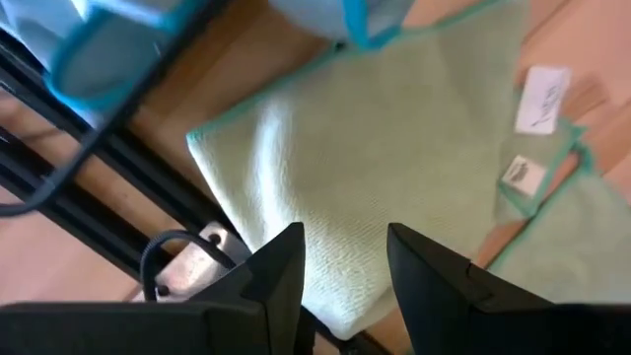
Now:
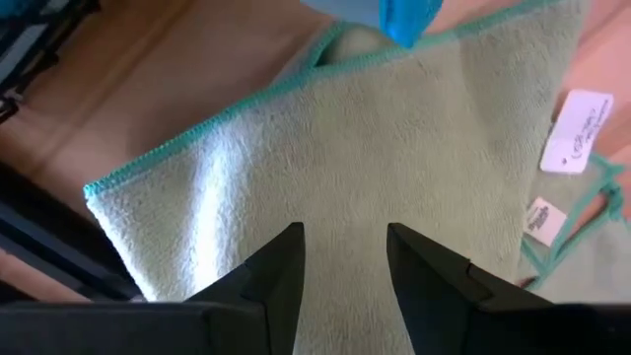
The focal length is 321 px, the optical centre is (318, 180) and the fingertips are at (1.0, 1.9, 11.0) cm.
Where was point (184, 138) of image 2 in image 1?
[251, 102]
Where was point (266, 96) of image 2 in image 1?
[303, 73]
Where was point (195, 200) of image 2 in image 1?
[258, 145]
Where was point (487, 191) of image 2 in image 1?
[467, 143]
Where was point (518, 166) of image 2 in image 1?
[489, 123]
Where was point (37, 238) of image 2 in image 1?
[150, 176]
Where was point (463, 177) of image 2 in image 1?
[448, 134]
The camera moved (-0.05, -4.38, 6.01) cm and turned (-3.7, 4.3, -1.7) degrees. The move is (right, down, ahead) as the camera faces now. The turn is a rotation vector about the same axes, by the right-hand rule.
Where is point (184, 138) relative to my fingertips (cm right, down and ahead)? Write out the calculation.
Match in image 1: (251, 102)
Lens distortion: small
With the camera's turn undone = (251, 102) rotated by (3.7, -4.3, 1.7) degrees = (227, 76)
Parallax in y = 76 − 138 = -62 px
Pixels from centre = 76 − 180 = -104 px
Depth = (focal length × move down − pixels from centre × move ahead) ÷ parallax = (321 × (-4.38) − (-104) × 6.01) ÷ (-62) = (-1405.98 − (-625.04)) ÷ (-62) = -780.94 ÷ (-62) = 12.6 cm
Right of the camera = (x − centre x) × depth ÷ focal length = (184 − 318) × 12.6 ÷ 321 = -5.3 cm
Down from the camera = (y − centre y) × depth ÷ focal length = (138 − 180) × 12.6 ÷ 321 = -1.6 cm
Offset = (right, down, depth) − fingertips = (-5.3, -1.6, 12.6) − (1.0, 1.9, 11.0) = (-6.3, -3.5, 1.6) cm
Would the fingertips close on that exact spot? no
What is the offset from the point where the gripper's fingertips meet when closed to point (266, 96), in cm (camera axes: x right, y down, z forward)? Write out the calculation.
Match in image 1: (303, 73)
Lens distortion: small
With the camera's turn undone = (303, 73) rotated by (3.7, -4.3, 1.7) degrees = (282, 48)
Parallax in y = 48 − 96 = -48 px
Pixels from centre = 48 − 180 = -132 px
Depth = (focal length × move down − pixels from centre × move ahead) ÷ parallax = (321 × (-4.38) − (-132) × 6.01) ÷ (-48) = (-1405.98 − (-793.32)) ÷ (-48) = -612.66 ÷ (-48) = 12.8 cm
Right of the camera = (x − centre x) × depth ÷ focal length = (266 − 318) × 12.8 ÷ 321 = -2.1 cm
Down from the camera = (y − centre y) × depth ÷ focal length = (96 − 180) × 12.8 ÷ 321 = -3.3 cm
Offset = (right, down, depth) − fingertips = (-2.1, -3.3, 12.8) − (1.0, 1.9, 11.0) = (-3.1, -5.2, 1.8) cm
Would the fingertips close on that exact spot? no
